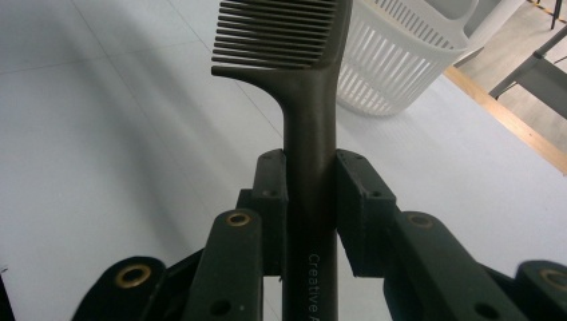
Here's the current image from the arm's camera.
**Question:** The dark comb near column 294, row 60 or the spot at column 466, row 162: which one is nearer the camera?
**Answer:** the dark comb near column 294, row 60

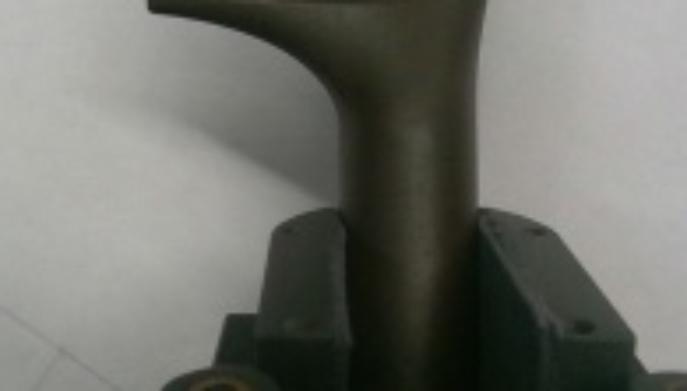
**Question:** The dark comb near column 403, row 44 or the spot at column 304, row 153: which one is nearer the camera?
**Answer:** the dark comb near column 403, row 44

